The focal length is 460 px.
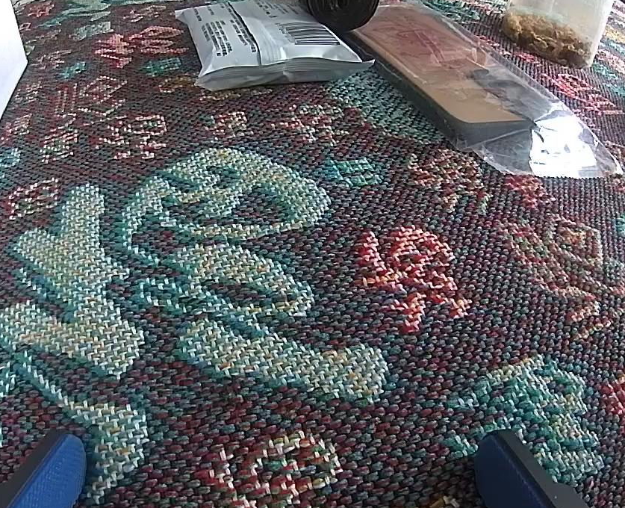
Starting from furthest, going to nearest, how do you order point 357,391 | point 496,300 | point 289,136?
point 289,136, point 496,300, point 357,391

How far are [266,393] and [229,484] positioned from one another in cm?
2.6

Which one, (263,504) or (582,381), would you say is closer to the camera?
(263,504)

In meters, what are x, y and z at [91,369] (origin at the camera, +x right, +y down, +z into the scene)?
(-0.061, 0.031, 0.114)

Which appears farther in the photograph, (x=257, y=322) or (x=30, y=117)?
(x=30, y=117)

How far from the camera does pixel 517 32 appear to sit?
306 mm

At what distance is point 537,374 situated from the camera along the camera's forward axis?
0.400 ft

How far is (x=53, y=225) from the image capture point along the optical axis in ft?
0.49

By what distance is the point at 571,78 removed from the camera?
0.920 feet

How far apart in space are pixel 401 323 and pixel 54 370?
0.333 ft

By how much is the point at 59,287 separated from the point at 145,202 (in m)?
0.05

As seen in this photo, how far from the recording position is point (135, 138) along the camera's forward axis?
0.614 feet

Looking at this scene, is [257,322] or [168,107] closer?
[257,322]

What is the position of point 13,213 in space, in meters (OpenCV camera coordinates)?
(-0.117, -0.019, 0.154)

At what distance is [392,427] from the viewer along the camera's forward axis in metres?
0.11

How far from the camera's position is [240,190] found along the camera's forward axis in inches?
6.54

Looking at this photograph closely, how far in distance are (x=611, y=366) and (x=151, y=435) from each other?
140 millimetres

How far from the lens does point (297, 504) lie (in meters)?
0.10

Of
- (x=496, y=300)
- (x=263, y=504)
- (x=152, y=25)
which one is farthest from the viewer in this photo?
(x=152, y=25)

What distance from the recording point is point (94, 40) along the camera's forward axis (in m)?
0.27

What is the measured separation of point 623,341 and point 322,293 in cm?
10.6

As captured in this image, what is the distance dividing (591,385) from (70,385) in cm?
15.4

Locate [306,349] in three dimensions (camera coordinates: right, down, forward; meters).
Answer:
(-0.002, 0.026, 0.124)
